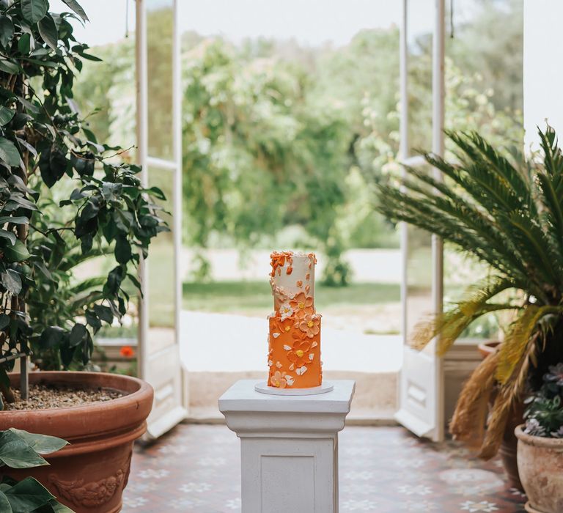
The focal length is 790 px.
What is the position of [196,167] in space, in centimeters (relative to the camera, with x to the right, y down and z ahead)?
(-134, -141, 1246)

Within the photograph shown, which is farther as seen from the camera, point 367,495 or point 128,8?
point 128,8

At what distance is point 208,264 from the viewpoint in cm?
1449

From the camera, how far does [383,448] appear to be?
4.99 meters

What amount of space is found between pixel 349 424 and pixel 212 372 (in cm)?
134

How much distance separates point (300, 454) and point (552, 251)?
6.46ft

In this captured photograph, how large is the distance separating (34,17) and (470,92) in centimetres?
607

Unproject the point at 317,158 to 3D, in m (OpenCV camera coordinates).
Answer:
(0.66, -1.79, 14.41)

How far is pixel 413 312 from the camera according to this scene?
5.48m

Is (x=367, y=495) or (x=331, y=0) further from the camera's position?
(x=331, y=0)

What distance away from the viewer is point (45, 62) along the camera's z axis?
2918 mm

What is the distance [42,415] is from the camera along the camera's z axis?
2.71 m

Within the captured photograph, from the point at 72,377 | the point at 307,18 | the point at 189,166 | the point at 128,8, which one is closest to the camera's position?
the point at 72,377

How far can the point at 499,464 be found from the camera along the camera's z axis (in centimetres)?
459

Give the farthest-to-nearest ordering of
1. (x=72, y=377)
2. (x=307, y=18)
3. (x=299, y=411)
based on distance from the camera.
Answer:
(x=307, y=18) > (x=72, y=377) > (x=299, y=411)

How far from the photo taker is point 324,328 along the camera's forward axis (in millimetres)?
11086

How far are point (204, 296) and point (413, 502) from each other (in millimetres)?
10495

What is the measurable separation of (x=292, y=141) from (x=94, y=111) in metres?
10.1

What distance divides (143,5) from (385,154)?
669 centimetres

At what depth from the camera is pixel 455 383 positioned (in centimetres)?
550

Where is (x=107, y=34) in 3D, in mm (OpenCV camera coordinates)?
(-1256, -1600, 5699)

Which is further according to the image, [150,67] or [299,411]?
[150,67]

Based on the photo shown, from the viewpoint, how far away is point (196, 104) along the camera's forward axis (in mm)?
11633
